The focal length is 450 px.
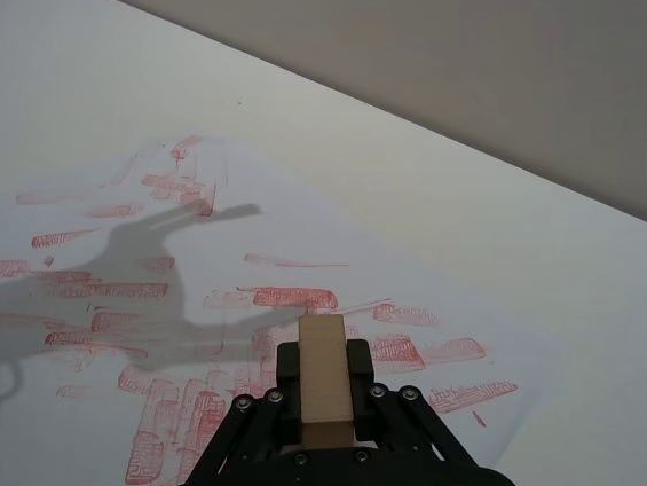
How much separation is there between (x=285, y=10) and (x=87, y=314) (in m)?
0.35

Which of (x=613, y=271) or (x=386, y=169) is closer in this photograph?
(x=613, y=271)

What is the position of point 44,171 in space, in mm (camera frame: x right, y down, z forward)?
(-191, -49, 300)

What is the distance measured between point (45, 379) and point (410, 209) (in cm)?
22.7

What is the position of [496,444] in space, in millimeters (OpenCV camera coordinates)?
(72, 84, 190)

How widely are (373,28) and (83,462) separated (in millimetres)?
373

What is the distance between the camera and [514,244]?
0.29m

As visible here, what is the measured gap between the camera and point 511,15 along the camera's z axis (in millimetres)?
316

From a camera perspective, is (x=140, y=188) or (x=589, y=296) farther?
(x=140, y=188)

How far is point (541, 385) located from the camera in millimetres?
216

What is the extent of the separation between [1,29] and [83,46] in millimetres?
117

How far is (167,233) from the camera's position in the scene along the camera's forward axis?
0.863 feet

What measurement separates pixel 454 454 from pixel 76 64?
18.82 inches

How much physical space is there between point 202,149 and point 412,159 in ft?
0.53

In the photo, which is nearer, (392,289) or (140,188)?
(392,289)

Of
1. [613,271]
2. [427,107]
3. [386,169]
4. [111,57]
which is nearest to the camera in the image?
[613,271]

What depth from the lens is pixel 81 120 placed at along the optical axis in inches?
13.91

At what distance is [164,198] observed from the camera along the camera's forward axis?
0.941 feet

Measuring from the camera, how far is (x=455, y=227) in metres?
0.29

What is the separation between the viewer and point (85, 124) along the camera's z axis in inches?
13.75

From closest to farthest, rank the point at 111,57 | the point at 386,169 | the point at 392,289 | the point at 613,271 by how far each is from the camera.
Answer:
the point at 392,289
the point at 613,271
the point at 386,169
the point at 111,57

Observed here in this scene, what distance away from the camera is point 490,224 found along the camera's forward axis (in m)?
0.30

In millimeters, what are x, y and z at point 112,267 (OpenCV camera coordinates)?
(-114, 13, 240)
